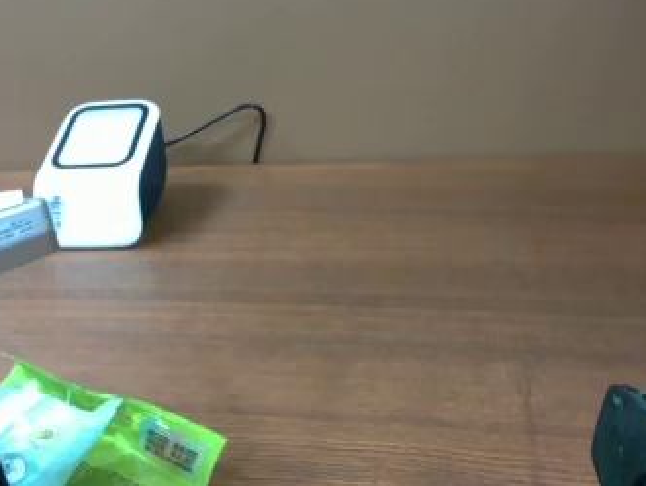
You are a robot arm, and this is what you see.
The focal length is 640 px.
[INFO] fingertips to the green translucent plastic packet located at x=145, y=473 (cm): 7 left, 17 down, 13 forward
